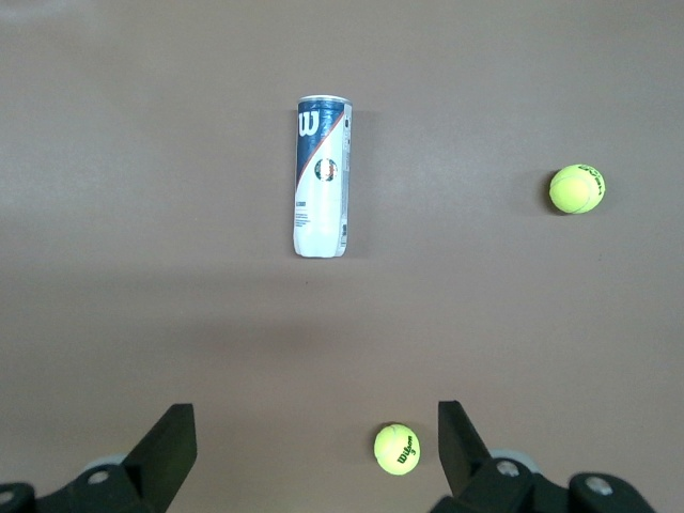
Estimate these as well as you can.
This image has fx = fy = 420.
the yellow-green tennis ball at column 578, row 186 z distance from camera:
21.2 inches
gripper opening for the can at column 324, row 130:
2.8 inches
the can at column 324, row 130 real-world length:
8.2 inches
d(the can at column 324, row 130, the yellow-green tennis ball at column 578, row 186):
13.4 inches
